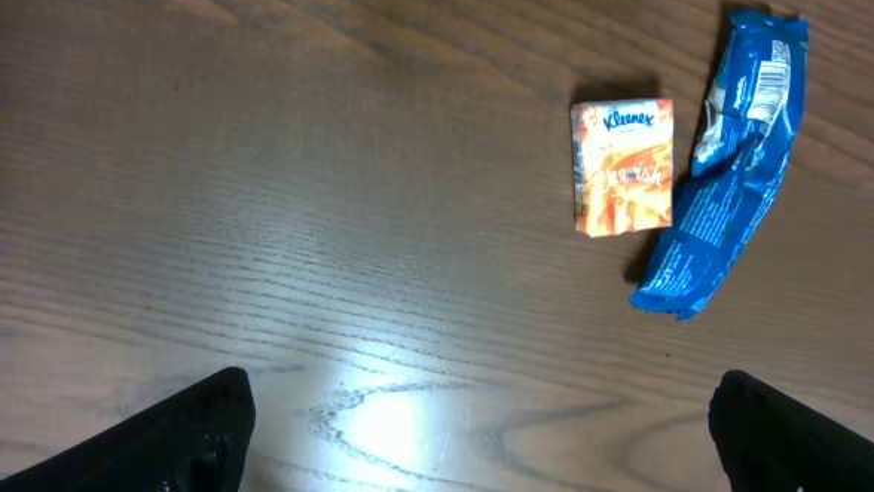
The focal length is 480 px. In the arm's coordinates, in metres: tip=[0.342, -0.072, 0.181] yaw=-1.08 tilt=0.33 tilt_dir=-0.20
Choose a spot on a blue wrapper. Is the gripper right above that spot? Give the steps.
Blue wrapper: pixel (758, 91)
Where the gripper would land: (405, 219)
Offset right in the picture ≈ 0.198 m
Offset up in the picture ≈ 0.073 m
Picture right, in the arm's axes = (cos(yaw), sin(yaw)) = (cos(-1.08), sin(-1.08)) = (0.471, -0.882)
Picture up, in the arm's axes = (-sin(yaw), cos(yaw)) = (0.882, 0.471)
Move = offset right · picture right + offset up · picture up = 0.198 · (0.471, -0.882) + 0.073 · (0.882, 0.471) = (0.158, -0.140) m
Target = tip + move = (0.342, -0.072) + (0.158, -0.140) = (0.500, -0.212) m
Distance to move = √(0.158² + (-0.140)²) = 0.211 m
Lined up (within 0.02 m)? 0.211 ≥ 0.02, so no
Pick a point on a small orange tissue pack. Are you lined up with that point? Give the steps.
Small orange tissue pack: pixel (622, 130)
Where the gripper would land: (405, 219)
Offset right in the picture ≈ 0.115 m
Offset up in the picture ≈ 0.051 m
Picture right, in the arm's axes = (cos(yaw), sin(yaw)) = (cos(-1.08), sin(-1.08)) = (0.471, -0.882)
Picture up, in the arm's axes = (-sin(yaw), cos(yaw)) = (0.882, 0.471)
Move = offset right · picture right + offset up · picture up = 0.115 · (0.471, -0.882) + 0.051 · (0.882, 0.471) = (0.099, -0.077) m
Target = tip + move = (0.342, -0.072) + (0.099, -0.077) = (0.441, -0.149) m
Distance to move = √(0.099² + (-0.077)²) = 0.125 m
Lined up (within 0.02 m)? 0.125 ≥ 0.02, so no
